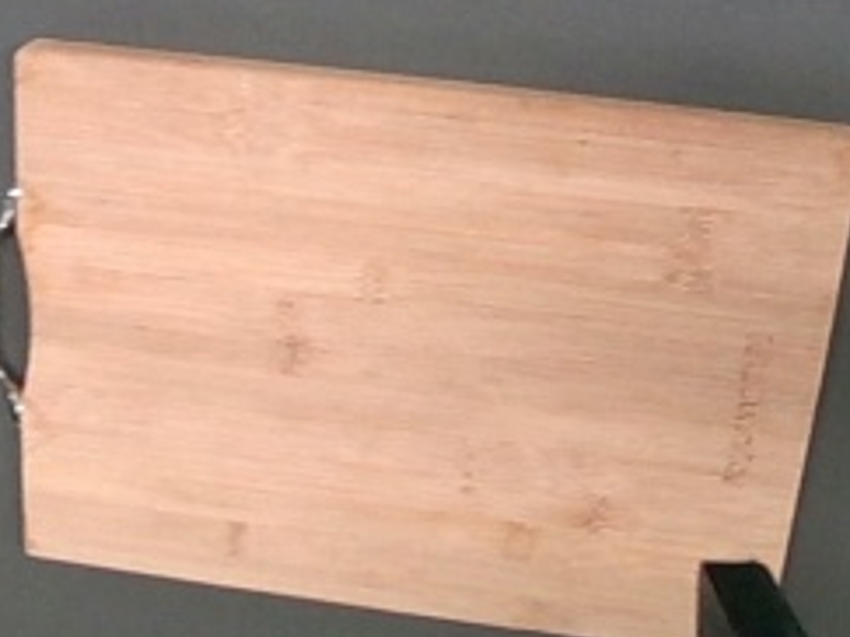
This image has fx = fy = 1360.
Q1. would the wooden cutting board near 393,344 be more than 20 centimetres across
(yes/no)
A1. Yes.

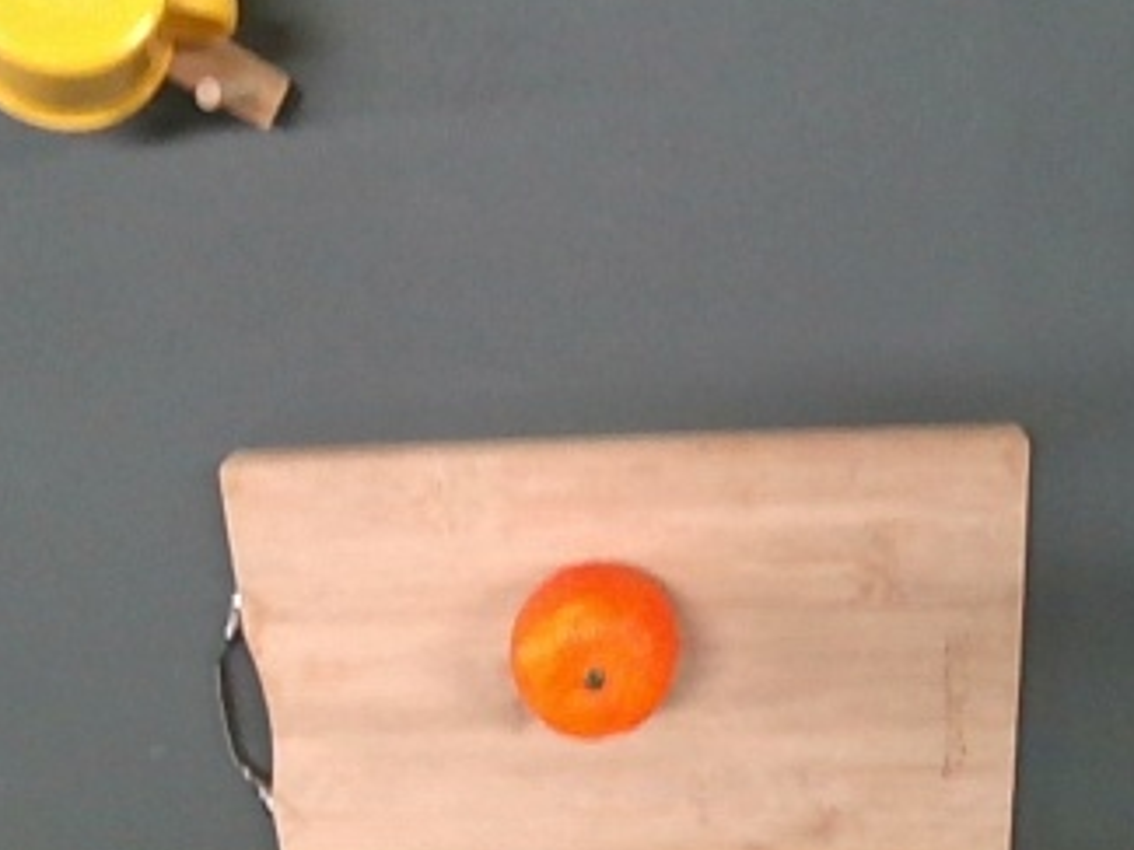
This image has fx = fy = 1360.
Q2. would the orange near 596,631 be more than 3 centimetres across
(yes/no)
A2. Yes.

